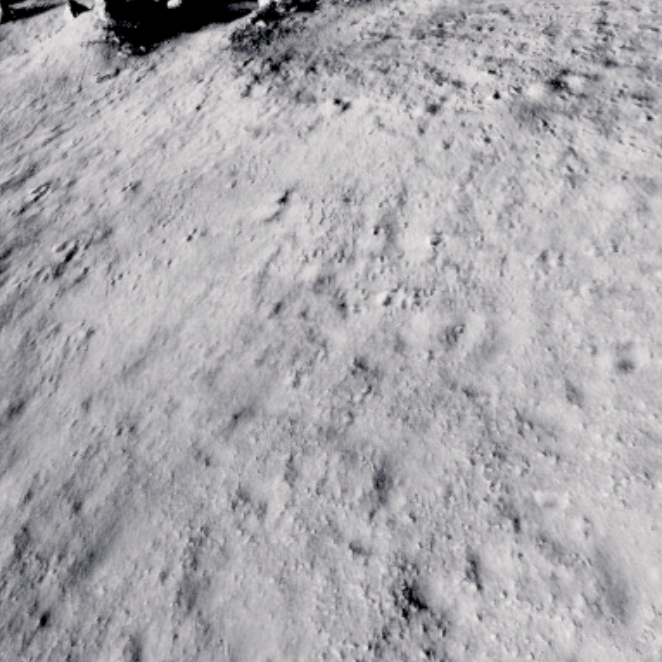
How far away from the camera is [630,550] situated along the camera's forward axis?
8171mm

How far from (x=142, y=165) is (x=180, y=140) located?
8.26ft

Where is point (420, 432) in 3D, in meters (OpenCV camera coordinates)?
(1.84, 2.11, 11.17)

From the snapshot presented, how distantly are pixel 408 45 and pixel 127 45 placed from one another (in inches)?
1055

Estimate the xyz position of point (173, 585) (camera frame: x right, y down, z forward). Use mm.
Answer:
(-2849, 4620, 9746)

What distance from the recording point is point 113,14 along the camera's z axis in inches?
1985

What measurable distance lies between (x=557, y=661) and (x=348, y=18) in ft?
145

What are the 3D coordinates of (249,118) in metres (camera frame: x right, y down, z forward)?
(-3.99, -10.40, 28.16)

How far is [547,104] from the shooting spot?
20.3 m

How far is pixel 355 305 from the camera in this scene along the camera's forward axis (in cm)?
1504

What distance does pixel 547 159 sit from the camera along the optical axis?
17.7 metres

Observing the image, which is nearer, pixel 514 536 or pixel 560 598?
pixel 560 598

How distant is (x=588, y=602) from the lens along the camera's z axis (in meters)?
7.78

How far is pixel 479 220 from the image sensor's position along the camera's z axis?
53.6 ft

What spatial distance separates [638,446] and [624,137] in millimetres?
11556

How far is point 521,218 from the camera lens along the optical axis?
15770 mm

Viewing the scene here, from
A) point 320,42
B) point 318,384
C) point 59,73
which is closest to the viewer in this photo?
point 318,384

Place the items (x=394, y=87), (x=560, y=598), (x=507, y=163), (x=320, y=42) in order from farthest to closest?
(x=320, y=42) → (x=394, y=87) → (x=507, y=163) → (x=560, y=598)

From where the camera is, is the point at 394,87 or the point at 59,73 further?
the point at 59,73

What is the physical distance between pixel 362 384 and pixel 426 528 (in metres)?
4.03

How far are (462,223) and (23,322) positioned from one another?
47.1ft

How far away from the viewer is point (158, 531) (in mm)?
10821

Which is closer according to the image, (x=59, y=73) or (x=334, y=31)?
(x=334, y=31)
